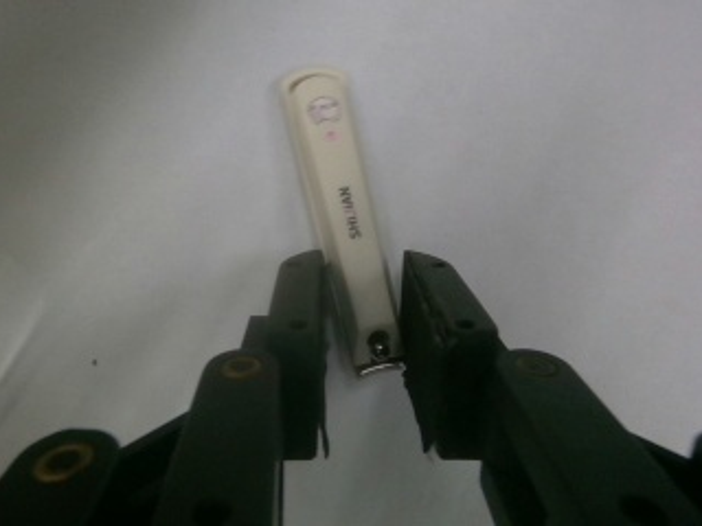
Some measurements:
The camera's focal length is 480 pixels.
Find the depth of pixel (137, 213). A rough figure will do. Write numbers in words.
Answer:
ten centimetres
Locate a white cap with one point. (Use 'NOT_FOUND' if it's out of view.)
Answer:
NOT_FOUND
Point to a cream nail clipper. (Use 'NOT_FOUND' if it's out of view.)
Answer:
(341, 209)
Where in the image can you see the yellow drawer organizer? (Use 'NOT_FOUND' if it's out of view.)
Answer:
NOT_FOUND
